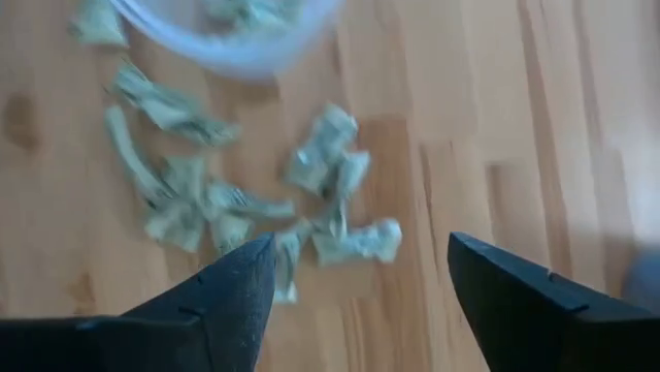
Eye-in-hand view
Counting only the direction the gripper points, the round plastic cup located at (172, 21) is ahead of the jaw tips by 13.3 cm.
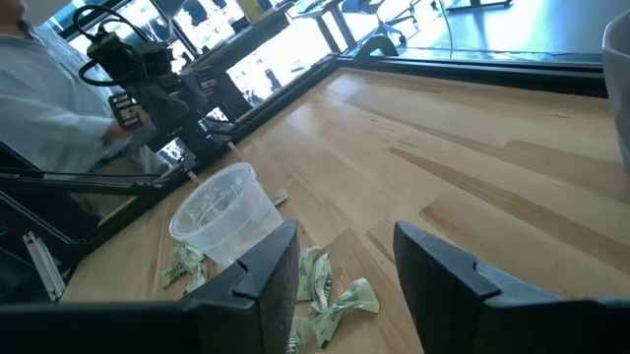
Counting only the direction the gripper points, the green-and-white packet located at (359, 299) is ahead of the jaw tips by 9.6 cm.
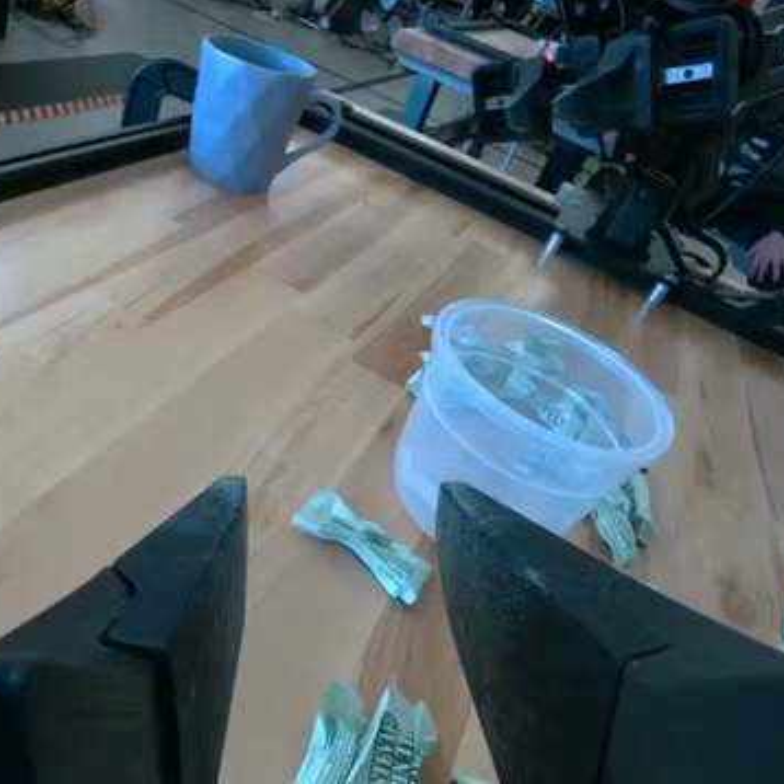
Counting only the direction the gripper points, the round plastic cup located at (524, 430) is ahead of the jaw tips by 16.6 cm.
